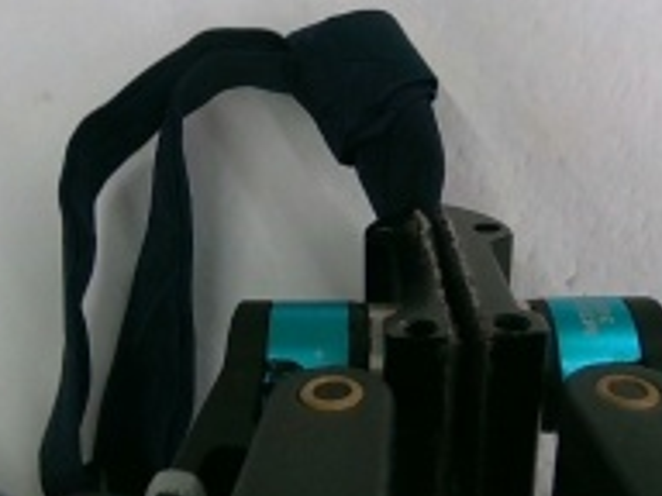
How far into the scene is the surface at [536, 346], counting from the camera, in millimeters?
roughly 79 millimeters

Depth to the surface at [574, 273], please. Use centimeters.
roughly 12.1 centimeters

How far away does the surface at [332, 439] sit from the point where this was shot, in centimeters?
roughly 6.4 centimeters

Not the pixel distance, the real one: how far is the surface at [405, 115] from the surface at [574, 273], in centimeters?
roughly 4.2 centimeters

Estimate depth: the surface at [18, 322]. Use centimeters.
roughly 12.9 centimeters

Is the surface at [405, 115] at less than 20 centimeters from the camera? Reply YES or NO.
YES

